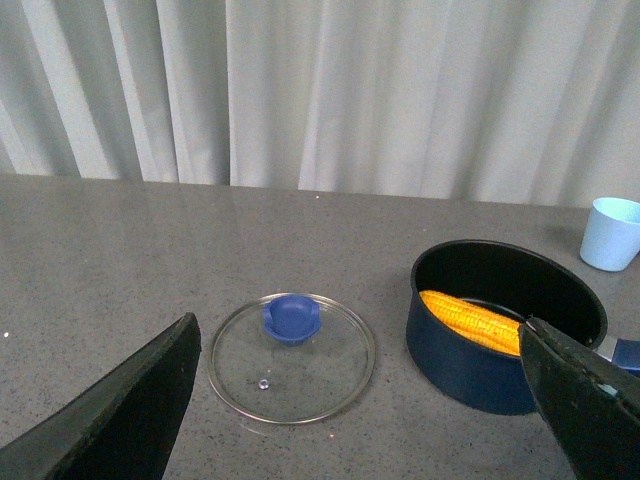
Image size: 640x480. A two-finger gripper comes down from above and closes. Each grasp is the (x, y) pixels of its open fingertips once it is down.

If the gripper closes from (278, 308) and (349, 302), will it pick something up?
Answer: No

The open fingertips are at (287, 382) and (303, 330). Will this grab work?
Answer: No

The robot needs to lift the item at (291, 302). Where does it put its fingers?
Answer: [[253, 339], [331, 336]]

